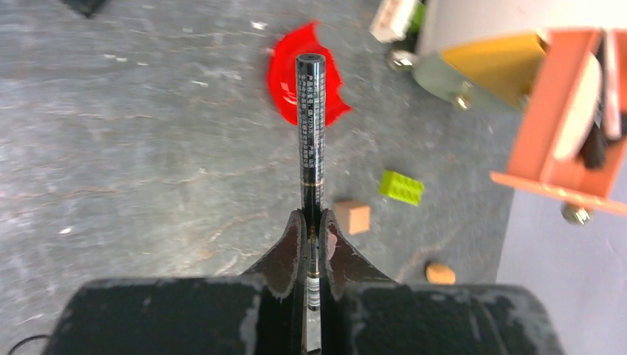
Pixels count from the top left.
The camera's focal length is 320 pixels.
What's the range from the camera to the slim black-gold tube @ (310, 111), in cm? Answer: About 10.8 cm from the camera.
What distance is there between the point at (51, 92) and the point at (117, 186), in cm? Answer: Approximately 7.6 cm.
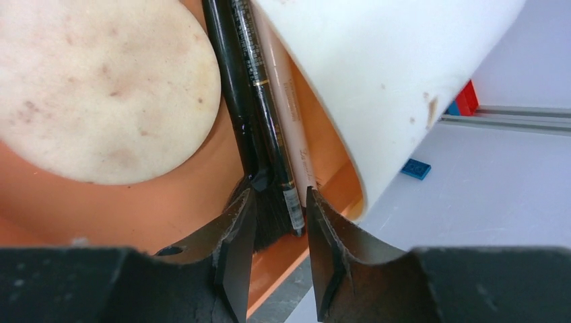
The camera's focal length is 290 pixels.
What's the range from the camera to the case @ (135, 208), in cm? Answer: About 14.7 cm from the camera.
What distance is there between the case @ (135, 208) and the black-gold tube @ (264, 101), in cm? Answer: Approximately 8.5 cm.
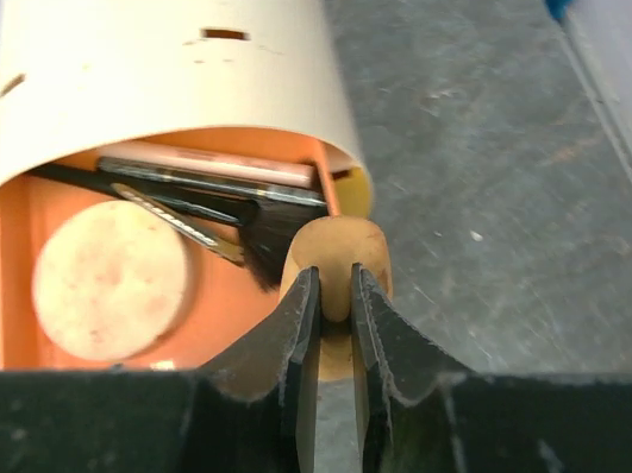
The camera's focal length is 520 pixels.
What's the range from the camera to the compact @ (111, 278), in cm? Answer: About 28.7 cm from the camera.
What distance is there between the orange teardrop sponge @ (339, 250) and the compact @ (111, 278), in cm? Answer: Approximately 18.1 cm.
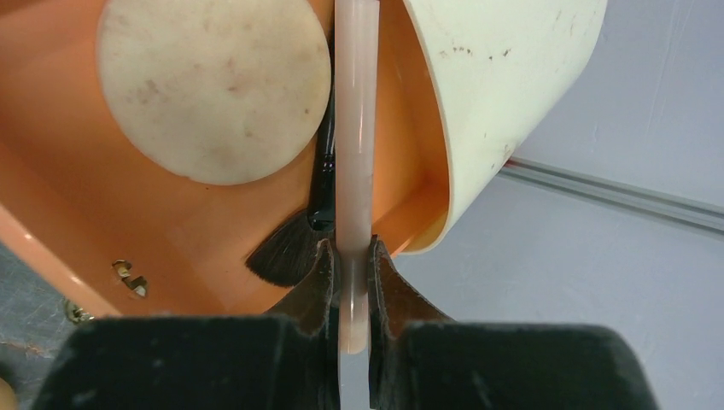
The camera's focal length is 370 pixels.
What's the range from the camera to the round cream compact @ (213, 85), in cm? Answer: About 14.1 cm from the camera.
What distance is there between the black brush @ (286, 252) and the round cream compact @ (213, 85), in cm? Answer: Approximately 9.2 cm.
